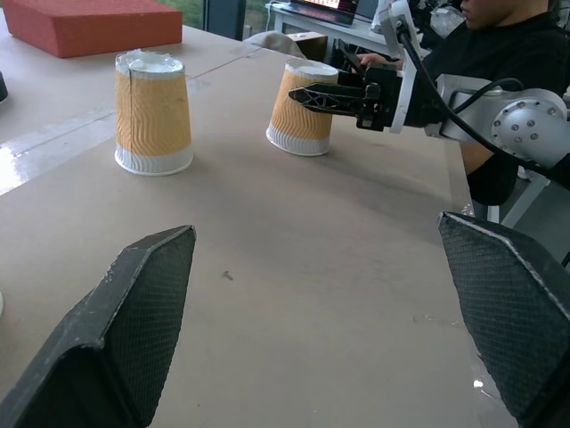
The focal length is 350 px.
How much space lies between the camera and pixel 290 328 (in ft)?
0.676

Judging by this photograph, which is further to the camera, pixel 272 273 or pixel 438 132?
pixel 438 132

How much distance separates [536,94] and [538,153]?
0.051m

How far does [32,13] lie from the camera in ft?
1.492

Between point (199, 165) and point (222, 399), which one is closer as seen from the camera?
point (222, 399)

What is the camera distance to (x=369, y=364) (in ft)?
0.646

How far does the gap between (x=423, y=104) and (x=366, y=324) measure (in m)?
0.208

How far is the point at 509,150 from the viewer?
315 mm

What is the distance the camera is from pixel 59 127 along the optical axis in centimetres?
33.9

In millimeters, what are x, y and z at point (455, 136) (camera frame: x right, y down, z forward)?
(159, -75, 328)

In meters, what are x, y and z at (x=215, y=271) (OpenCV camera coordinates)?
(-0.046, 0.036, 0.229)

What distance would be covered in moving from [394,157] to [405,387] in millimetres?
292

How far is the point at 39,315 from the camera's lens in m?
0.185

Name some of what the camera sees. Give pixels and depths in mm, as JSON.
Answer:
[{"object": "person", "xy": [508, 37], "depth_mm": 815}, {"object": "held cup", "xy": [303, 117], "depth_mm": 357}]

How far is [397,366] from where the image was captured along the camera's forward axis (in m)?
0.199

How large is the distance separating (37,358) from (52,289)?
17.4cm

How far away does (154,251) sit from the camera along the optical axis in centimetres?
7.5
